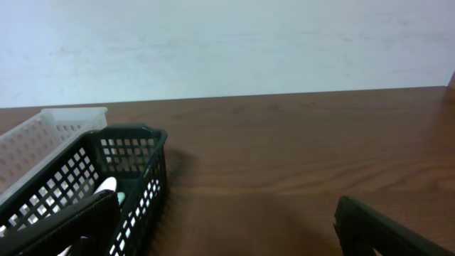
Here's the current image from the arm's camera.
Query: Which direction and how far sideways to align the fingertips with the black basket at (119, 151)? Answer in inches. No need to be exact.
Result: 6 in to the left
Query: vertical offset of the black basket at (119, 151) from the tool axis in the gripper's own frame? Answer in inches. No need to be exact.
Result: 4 in down
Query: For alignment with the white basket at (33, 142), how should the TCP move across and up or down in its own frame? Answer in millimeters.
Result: 307 mm to the left, 102 mm down
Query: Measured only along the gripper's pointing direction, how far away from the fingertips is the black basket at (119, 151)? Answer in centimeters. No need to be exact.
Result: ~22 cm
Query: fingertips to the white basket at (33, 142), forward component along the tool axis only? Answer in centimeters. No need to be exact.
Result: ~25 cm
